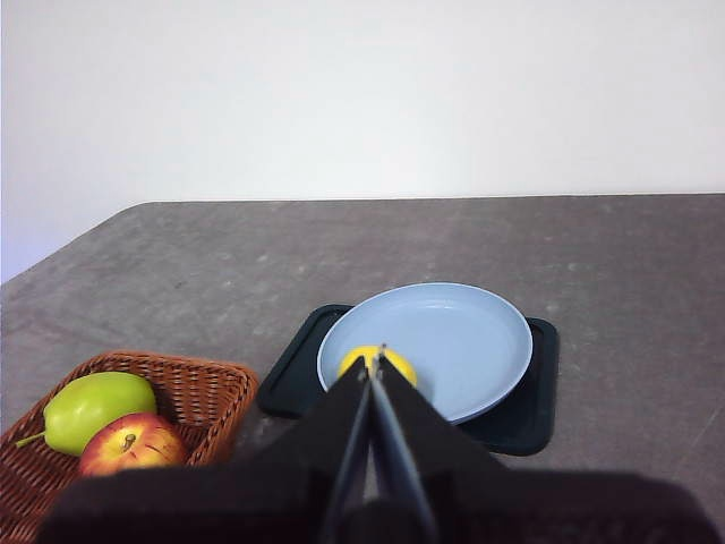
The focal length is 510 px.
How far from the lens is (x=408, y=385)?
0.11m

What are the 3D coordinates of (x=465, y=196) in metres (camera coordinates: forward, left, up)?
(0.813, -0.149, 0.118)

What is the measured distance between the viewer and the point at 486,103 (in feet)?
2.38

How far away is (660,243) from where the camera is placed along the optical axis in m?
0.61

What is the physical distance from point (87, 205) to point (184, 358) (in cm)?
81.0

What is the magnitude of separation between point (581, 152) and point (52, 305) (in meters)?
0.78

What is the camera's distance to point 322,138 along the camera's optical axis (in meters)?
0.85

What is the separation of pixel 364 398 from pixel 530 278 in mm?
523

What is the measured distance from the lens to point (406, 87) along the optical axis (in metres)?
0.75

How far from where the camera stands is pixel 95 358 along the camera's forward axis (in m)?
0.49

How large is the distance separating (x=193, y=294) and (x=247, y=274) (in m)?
0.08

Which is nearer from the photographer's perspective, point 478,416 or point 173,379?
point 478,416

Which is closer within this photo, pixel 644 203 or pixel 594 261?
pixel 594 261

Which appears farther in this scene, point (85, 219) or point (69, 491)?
point (85, 219)

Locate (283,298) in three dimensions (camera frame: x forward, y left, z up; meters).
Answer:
(0.648, 0.112, -0.036)

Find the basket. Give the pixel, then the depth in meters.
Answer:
[216, 391], 0.455 meters

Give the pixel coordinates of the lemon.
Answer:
[403,368]

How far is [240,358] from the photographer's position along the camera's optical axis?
0.56m

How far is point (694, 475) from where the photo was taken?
14.10 inches
